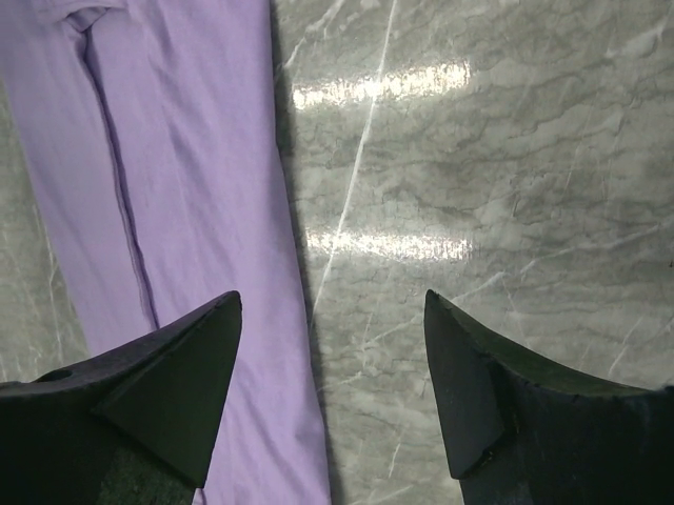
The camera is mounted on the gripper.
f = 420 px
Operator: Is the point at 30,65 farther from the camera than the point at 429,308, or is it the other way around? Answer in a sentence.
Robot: The point at 30,65 is further away.
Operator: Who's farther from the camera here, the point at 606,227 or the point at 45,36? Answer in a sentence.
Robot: The point at 45,36 is further.
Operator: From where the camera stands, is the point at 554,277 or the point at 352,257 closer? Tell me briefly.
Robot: Looks like the point at 554,277.
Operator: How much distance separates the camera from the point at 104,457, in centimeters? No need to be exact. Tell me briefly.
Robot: Close to 7 centimetres.
